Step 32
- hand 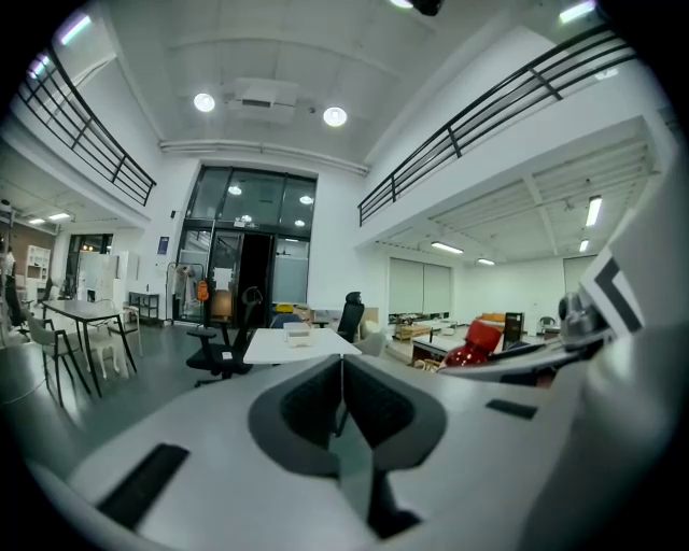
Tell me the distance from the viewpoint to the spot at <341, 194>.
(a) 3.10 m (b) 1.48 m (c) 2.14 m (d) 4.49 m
(d) 4.49 m
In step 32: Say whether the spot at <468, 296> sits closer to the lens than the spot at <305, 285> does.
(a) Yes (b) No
(b) No
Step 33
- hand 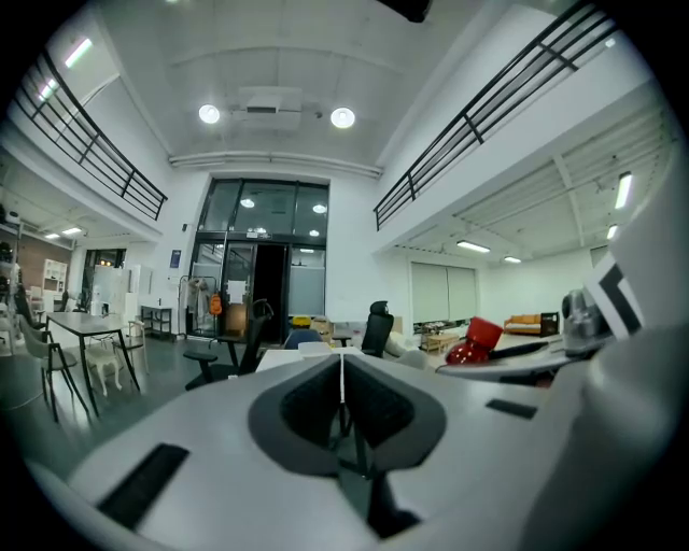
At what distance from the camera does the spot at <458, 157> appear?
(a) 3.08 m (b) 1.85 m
(b) 1.85 m
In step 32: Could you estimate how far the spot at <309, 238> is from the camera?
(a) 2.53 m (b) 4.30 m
(b) 4.30 m
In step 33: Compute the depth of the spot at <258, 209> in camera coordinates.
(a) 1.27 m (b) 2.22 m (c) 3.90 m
(c) 3.90 m
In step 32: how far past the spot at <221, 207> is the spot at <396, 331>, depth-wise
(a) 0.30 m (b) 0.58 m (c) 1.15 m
(c) 1.15 m
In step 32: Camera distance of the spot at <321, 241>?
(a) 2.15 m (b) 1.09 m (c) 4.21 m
(c) 4.21 m
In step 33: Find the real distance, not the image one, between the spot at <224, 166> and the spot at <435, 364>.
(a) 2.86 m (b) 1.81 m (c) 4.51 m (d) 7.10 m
(d) 7.10 m
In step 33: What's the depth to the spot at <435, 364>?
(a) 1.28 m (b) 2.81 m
(b) 2.81 m
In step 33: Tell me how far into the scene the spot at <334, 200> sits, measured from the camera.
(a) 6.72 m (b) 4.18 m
(b) 4.18 m
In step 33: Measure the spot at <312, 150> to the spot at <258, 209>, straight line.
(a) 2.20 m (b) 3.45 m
(a) 2.20 m
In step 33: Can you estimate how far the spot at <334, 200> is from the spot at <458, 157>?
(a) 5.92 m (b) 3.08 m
(b) 3.08 m
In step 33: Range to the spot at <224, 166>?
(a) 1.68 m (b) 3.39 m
(b) 3.39 m
